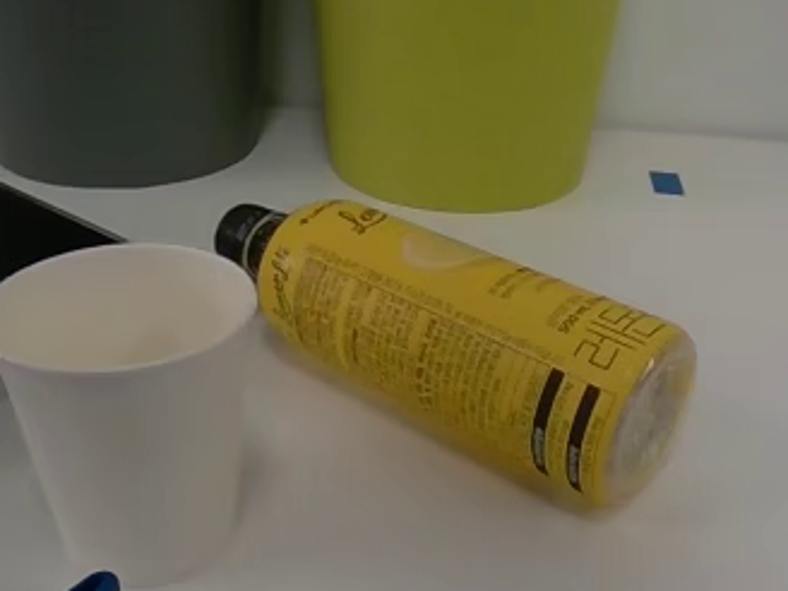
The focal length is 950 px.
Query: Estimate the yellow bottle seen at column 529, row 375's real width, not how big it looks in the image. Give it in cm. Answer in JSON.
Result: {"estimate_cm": 6.4}
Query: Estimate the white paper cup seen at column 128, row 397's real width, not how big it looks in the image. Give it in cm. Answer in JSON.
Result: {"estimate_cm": 6.2}
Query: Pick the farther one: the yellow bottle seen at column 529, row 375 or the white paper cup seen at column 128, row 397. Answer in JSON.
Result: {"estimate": "yellow bottle"}
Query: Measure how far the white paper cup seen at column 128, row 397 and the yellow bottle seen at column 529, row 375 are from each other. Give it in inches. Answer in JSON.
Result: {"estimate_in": 4.8}
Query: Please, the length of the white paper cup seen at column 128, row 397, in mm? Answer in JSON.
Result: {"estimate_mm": 99}
